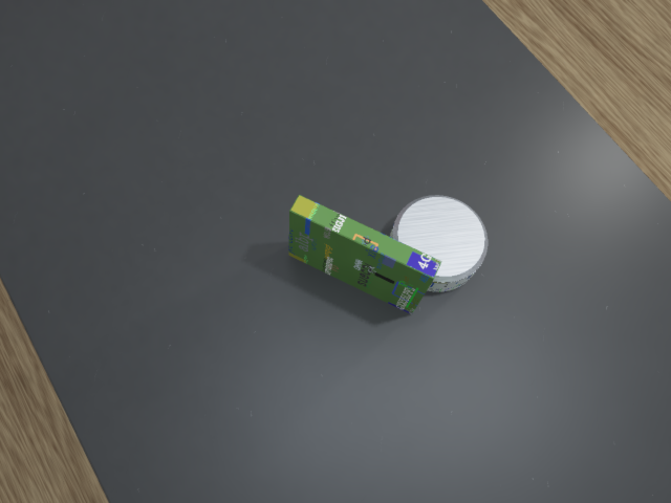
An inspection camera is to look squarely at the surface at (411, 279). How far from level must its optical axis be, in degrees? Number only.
0
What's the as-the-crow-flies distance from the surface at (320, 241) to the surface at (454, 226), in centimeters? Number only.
12.8
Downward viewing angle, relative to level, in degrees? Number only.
67
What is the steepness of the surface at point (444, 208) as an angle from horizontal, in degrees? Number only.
0
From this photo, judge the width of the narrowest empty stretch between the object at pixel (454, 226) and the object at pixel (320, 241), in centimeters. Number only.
0.8
